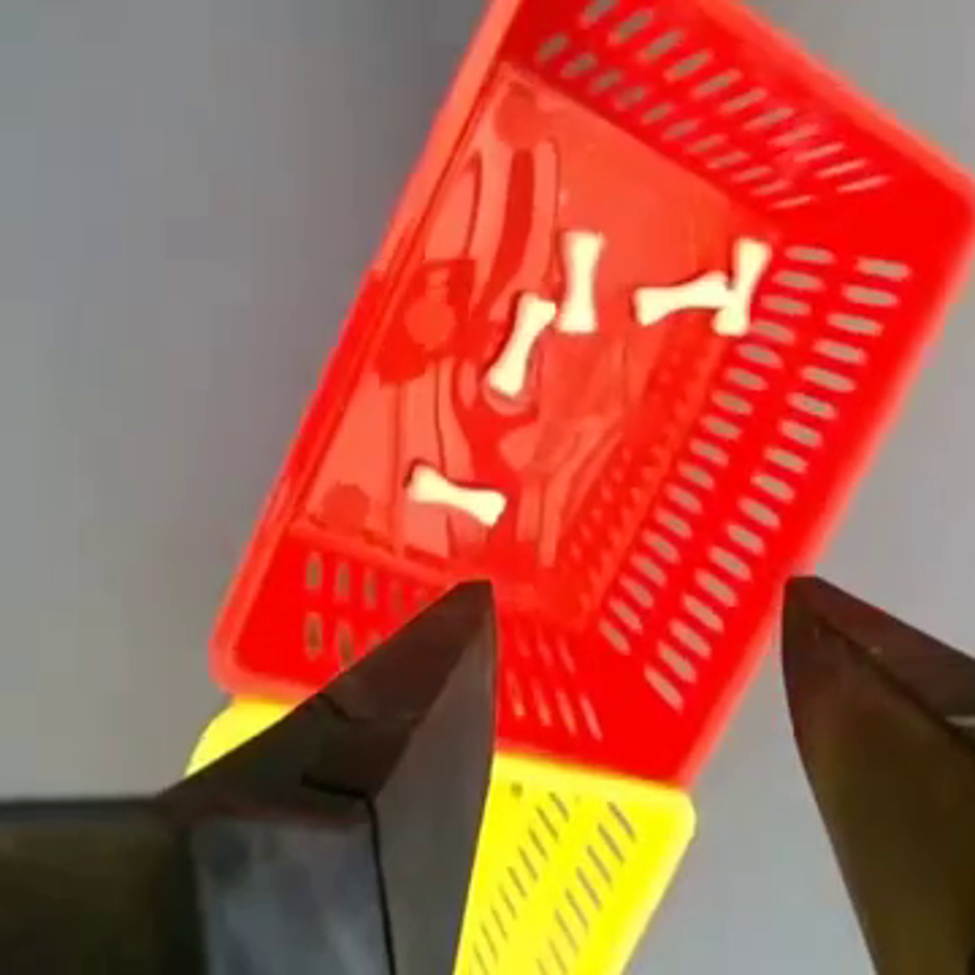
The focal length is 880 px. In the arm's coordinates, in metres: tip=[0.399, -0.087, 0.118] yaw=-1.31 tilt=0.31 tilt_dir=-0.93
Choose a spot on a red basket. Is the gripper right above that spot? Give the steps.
Red basket: pixel (773, 515)
Going straight down, the gripper lands at: (458, 446)
Offset right in the picture ≈ 0.068 m
Offset up in the picture ≈ -0.013 m
Picture right, in the arm's axes = (cos(yaw), sin(yaw)) = (cos(-1.31), sin(-1.31)) = (0.258, -0.966)
Picture up, in the arm's axes = (-sin(yaw), cos(yaw)) = (0.966, 0.258)
Move = offset right * picture right + offset up * picture up = 0.068 * (0.258, -0.966) + (-0.013) * (0.966, 0.258) = (0.005, -0.069) m
Target = tip + move = (0.399, -0.087) + (0.005, -0.069) = (0.404, -0.156) m
Length of the move = sqrt(0.005^2 + (-0.069)^2) = 0.069 m
Lined up (within 0.02 m)? 0.069 >= 0.02, so no
